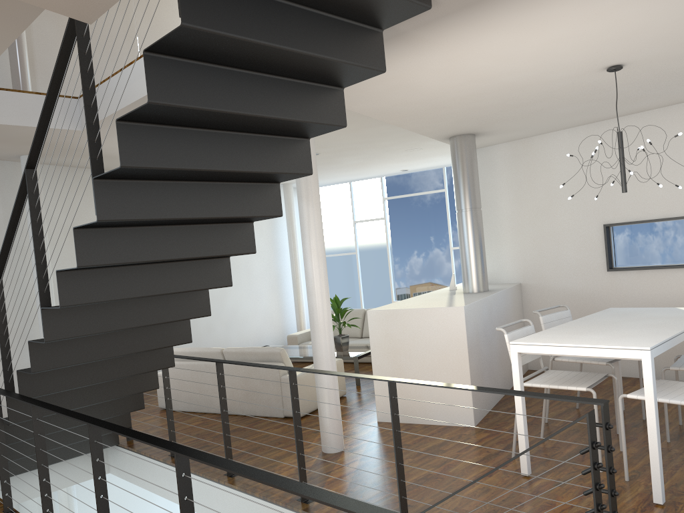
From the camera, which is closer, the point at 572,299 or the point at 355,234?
the point at 572,299

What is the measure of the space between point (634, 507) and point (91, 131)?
9.32 feet

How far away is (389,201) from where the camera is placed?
9.12 metres

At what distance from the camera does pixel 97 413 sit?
394cm

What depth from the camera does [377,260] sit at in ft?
30.5

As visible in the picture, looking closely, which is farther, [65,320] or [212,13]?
[65,320]

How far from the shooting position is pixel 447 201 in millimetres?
8648

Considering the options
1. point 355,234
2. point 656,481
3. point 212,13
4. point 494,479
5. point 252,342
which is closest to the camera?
point 212,13

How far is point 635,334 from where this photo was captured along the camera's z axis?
119 inches

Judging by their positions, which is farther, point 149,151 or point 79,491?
point 79,491

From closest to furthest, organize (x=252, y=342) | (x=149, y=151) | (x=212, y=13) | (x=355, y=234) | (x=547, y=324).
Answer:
(x=212, y=13) → (x=149, y=151) → (x=547, y=324) → (x=252, y=342) → (x=355, y=234)

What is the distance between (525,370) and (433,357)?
1790 millimetres

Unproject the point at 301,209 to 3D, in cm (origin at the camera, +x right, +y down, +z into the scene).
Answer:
(-26, -40, 382)

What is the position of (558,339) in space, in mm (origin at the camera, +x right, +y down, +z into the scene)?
(1129, 353, 3093)

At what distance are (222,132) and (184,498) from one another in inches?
54.6

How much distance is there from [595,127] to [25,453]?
5.03 m

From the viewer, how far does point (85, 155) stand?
17.7 ft

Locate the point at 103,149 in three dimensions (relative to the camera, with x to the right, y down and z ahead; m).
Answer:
(-2.10, -1.08, 5.22)

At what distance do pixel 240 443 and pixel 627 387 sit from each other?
309 cm

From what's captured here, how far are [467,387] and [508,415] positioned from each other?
2181mm

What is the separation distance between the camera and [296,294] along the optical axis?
28.9 feet

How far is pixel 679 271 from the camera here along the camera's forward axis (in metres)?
4.72

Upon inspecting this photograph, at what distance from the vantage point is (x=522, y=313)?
5.67 m
